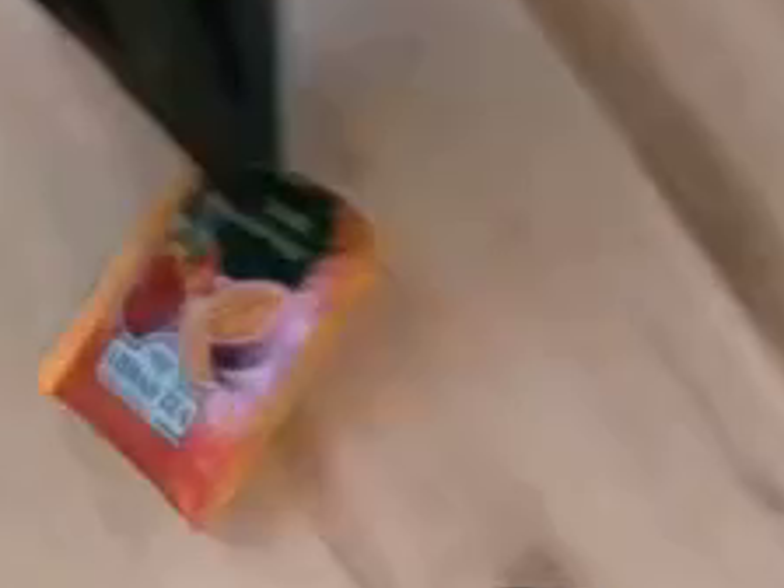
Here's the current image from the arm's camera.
Edge to edge, how wide is the packet, in centimetres?
=> about 6.9 cm
i need the depth for the packet
[centimetres]
=> about 23.5 cm
